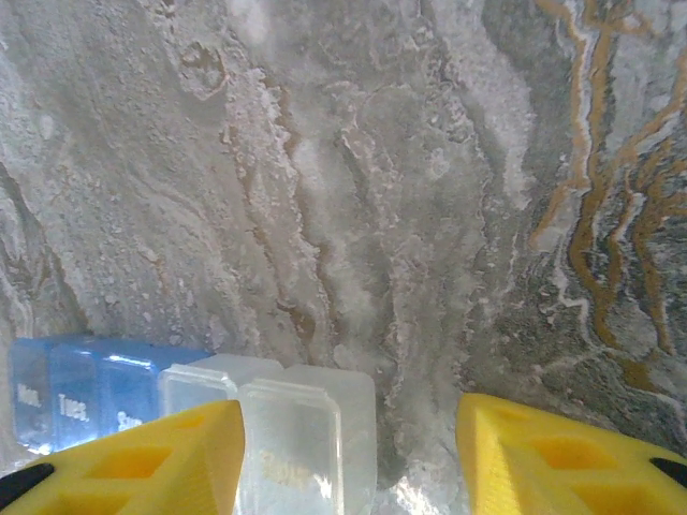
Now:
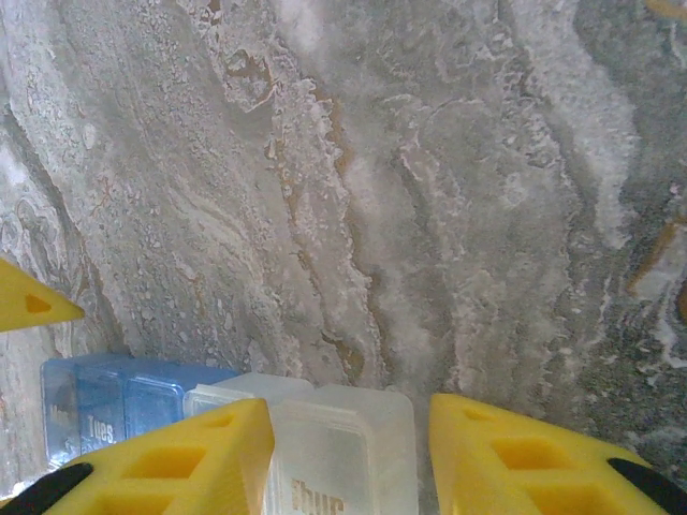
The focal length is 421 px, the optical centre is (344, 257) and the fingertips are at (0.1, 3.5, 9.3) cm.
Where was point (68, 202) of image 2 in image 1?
[26, 193]
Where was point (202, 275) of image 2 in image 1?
[163, 256]
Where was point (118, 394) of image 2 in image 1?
[91, 372]
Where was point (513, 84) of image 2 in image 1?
[435, 70]
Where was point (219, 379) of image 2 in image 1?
[192, 359]
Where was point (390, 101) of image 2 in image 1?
[331, 87]
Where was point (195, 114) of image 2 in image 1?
[153, 103]
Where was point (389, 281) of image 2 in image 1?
[334, 250]
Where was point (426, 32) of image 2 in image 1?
[361, 25]
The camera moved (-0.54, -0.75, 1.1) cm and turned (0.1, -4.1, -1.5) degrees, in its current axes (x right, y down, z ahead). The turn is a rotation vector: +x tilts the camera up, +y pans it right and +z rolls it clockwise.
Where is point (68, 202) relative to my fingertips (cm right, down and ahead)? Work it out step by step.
In image 1: (26, 193)
Lens distortion: small
Without the rotation = (26, 193) rotated by (-0.1, 4.1, 1.5) degrees = (73, 189)
Shift in y = 189 - 202 = -13 px
Pixels from centre = 189 - 257 = -68 px
Depth = (focal length * move down - pixels from centre * move ahead) / shift = (421 * (-0.75) - (-68) * 1.1) / (-13) = (-315.75 - (-74.8)) / (-13) = -240.95 / (-13) = 18.5 cm
Right of the camera ~ -12.3 cm
Down from the camera ~ -2.5 cm
Offset = (right, down, depth) - fingertips = (-12.3, -2.5, 18.5) - (0.1, 3.5, 9.3) = (-12.4, -6.0, 9.2) cm
If I closed now, would that point be between the fingertips? no
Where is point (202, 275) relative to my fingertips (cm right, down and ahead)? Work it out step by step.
In image 1: (163, 256)
Lens distortion: small
Without the rotation = (163, 256) rotated by (-0.1, 4.1, 1.5) degrees = (198, 253)
Shift in y = 253 - 275 = -22 px
Pixels from centre = 253 - 257 = -4 px
Depth = (focal length * move down - pixels from centre * move ahead) / shift = (421 * (-0.75) - (-4) * 1.1) / (-22) = (-315.75 - (-4.4)) / (-22) = -311.35 / (-22) = 14.2 cm
Right of the camera = (x - centre x) * depth / focal length = (202 - 344) * 14.2 / 421 = -4.8 cm
Down from the camera = (y - centre y) * depth / focal length = (275 - 257) * 14.2 / 421 = 0.6 cm
Offset = (right, down, depth) - fingertips = (-4.8, 0.6, 14.2) - (0.1, 3.5, 9.3) = (-4.9, -2.9, 4.9) cm
If I closed now, would that point be between the fingertips? no
